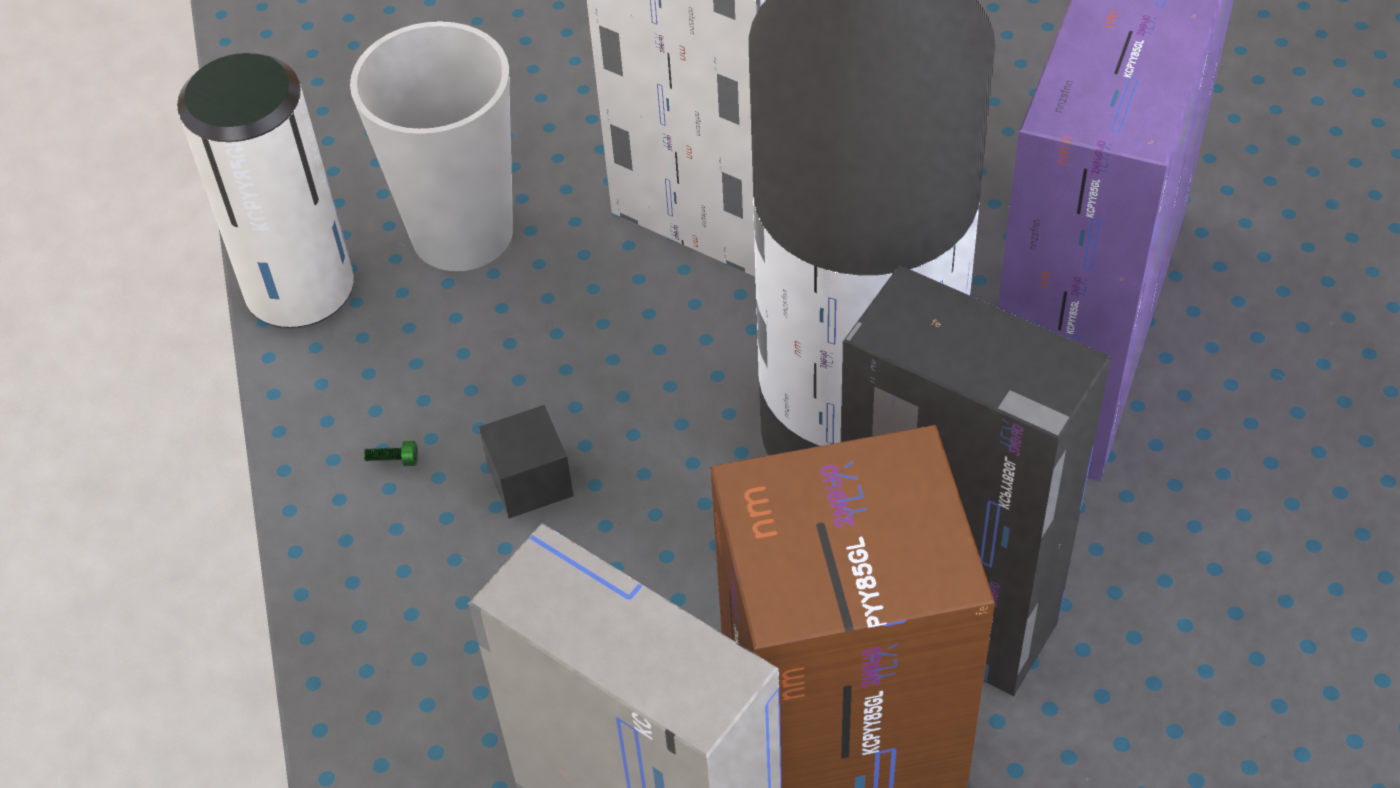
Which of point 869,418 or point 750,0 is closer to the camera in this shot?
point 869,418

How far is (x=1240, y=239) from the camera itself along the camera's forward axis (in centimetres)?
94.6

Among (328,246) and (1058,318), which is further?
(328,246)

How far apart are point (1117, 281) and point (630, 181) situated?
0.897 feet

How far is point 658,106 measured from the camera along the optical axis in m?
0.890

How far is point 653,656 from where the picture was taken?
2.007ft

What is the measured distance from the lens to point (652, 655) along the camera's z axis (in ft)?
2.008

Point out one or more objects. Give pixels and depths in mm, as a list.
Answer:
- box (992, 434): 680 mm
- can (267, 187): 858 mm

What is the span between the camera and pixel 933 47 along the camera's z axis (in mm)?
672

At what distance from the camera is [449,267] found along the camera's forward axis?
95.4 cm

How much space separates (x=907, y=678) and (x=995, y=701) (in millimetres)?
171

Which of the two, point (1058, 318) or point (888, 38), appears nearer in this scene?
point (888, 38)

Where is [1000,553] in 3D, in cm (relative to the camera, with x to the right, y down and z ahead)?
(11.1, 5.9, 73.2)

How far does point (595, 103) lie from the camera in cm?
102.1

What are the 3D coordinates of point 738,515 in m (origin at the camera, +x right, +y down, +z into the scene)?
(0.012, 0.039, 0.639)

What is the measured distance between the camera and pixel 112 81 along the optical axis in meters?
2.097

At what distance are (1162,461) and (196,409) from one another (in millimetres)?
1169

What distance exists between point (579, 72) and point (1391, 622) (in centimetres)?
48.9
